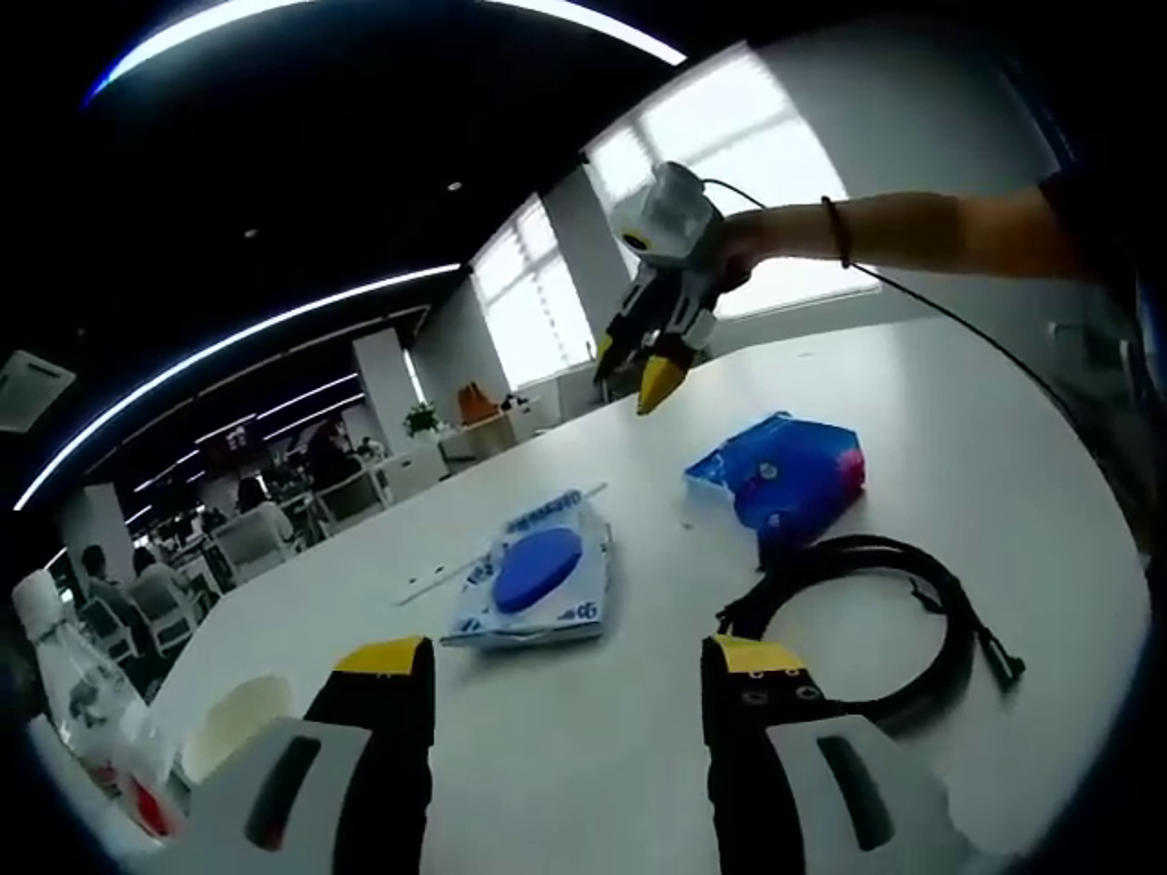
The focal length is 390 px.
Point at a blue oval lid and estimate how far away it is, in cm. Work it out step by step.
Location: (544, 556)
Edge pixels: (495, 595), (576, 536)
Apparent size = √((576 - 495)² + (595 - 536)²) = 100 px
True size ≈ 8.3 cm
Distance = focal length · true size / apparent size = 390 · 8.3 / 100 = 32.4 cm
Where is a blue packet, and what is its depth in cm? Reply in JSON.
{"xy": [792, 473], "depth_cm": 23.9}
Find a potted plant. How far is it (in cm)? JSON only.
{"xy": [423, 418], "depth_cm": 349.3}
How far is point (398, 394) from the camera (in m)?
5.02
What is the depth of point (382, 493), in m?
2.53
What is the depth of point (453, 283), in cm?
466.3
